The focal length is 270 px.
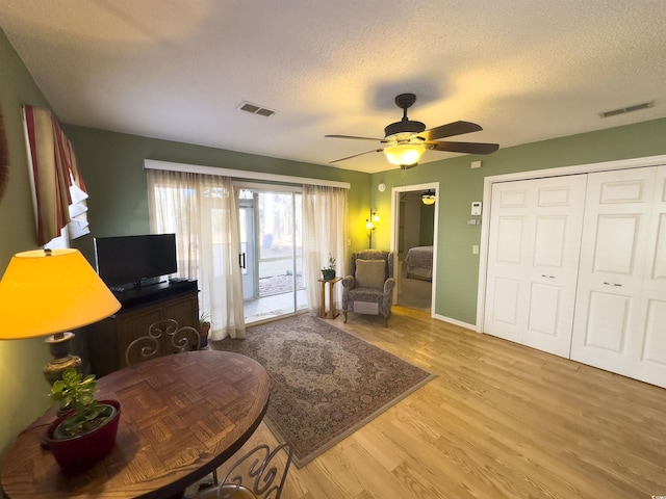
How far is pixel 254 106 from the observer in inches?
86.2

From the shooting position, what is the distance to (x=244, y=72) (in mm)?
1701

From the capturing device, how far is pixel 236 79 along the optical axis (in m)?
1.79

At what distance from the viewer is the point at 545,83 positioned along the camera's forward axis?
1831 mm

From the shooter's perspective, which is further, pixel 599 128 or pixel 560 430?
pixel 599 128

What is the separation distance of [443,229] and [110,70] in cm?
402

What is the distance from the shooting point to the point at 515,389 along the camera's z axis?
98.6 inches

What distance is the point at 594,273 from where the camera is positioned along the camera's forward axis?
2.84 metres

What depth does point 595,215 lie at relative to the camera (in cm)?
280

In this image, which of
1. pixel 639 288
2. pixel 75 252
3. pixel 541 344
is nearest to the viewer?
pixel 75 252

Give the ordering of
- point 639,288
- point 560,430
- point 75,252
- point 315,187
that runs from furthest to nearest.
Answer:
point 315,187 > point 639,288 > point 560,430 > point 75,252

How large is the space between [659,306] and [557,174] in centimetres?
157

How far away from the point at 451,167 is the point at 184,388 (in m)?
4.07

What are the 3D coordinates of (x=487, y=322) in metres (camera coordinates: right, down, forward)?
(2.14, 1.02, 3.68)

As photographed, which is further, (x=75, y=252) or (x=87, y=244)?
(x=87, y=244)

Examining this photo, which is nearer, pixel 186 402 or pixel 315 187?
pixel 186 402

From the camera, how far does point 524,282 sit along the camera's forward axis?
131 inches

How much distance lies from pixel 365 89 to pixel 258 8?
91cm

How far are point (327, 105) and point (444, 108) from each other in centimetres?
98

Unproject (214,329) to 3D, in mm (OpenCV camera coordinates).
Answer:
(-1538, 1037, 3459)

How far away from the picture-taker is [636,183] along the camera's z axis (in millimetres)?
2570

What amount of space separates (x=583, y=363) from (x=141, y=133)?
5.46m

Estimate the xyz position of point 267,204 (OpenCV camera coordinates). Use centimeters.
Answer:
(-109, -76, 444)
